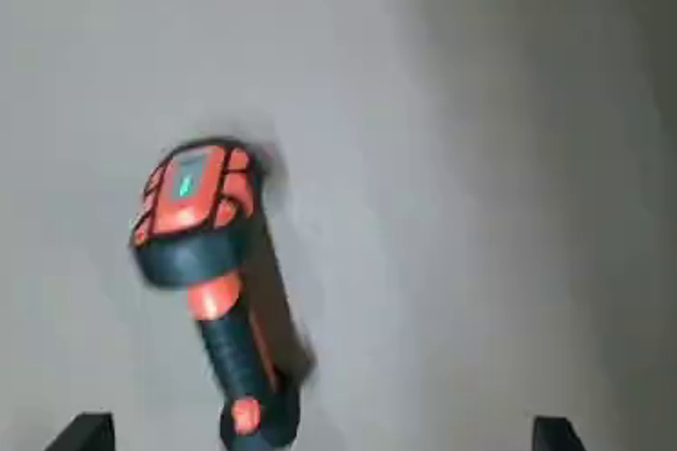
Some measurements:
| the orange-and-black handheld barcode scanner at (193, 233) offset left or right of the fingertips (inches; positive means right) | -3.5 |
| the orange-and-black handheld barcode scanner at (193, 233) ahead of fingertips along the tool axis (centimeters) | 23.1 |
